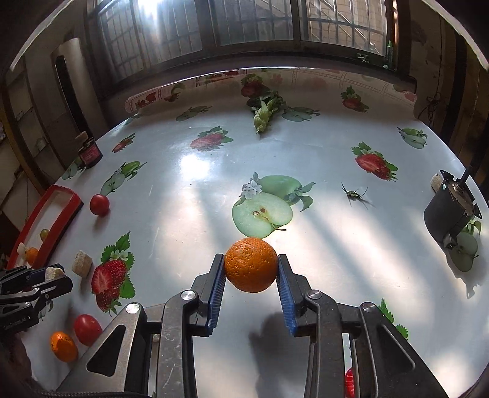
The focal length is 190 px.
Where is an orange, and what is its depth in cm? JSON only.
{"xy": [250, 261], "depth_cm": 10.1}
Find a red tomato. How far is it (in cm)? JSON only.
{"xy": [99, 203], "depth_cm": 20.4}
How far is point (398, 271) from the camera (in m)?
0.127
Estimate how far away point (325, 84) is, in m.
0.375
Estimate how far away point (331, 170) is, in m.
0.221
